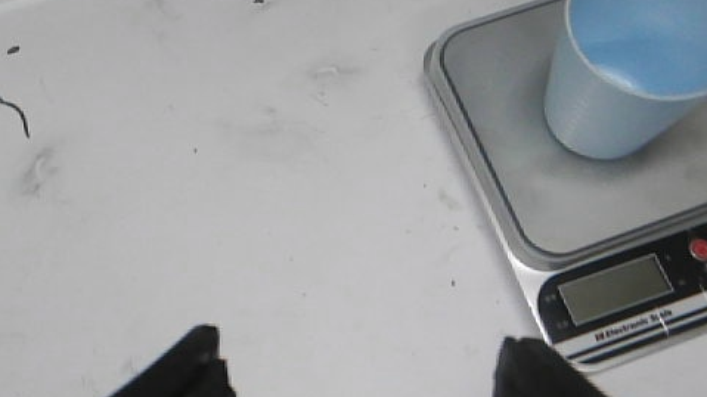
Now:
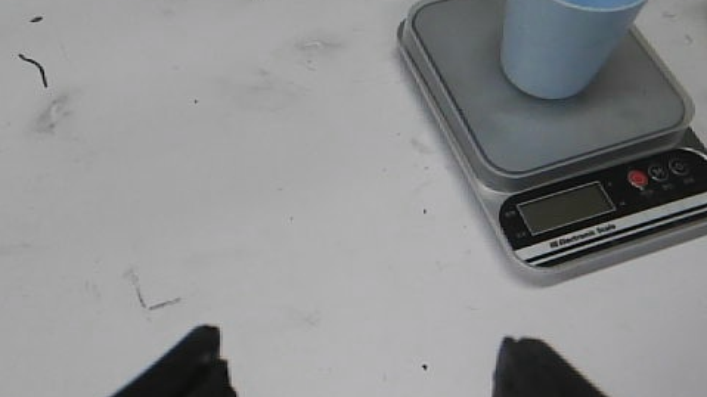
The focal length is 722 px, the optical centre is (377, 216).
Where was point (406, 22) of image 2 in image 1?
[434, 51]
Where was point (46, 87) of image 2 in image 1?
[28, 138]
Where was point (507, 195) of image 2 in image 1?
[547, 275]
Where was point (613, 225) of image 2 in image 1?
[669, 310]
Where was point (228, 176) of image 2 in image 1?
[232, 245]
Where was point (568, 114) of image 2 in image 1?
[623, 175]
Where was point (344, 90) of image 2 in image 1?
[362, 130]
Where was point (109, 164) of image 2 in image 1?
[102, 233]
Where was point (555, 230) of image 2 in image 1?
[602, 319]
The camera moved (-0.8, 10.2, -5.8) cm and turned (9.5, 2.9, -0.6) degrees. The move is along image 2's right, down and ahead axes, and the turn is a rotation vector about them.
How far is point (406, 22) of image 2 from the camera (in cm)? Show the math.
In image 1: (434, 51)
Lens distortion: small
Without the rotation = (434, 51) rotated by (-9.5, -2.9, 0.6) degrees = (397, 174)
Parallax in y = 174 - 22 = 152 px
Pixels from centre = 174 - 216 = -42 px
Depth = (focal length * move down - pixels from centre * move ahead) / parallax = (722 * 10.2 - (-42) * (-5.8)) / 152 = (7364.4 - 243.6) / 152 = 7120.8 / 152 = 46.8 cm
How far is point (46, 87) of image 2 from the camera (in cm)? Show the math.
In image 1: (28, 138)
Lens distortion: small
Without the rotation = (28, 138) rotated by (-9.5, -2.9, 0.6) degrees = (-16, 254)
Parallax in y = 254 - 87 = 167 px
Pixels from centre = 254 - 216 = 38 px
Depth = (focal length * move down - pixels from centre * move ahead) / parallax = (722 * 10.2 - 38 * (-5.8)) / 167 = (7364.4 - (-220.4)) / 167 = 7584.8 / 167 = 45.4 cm
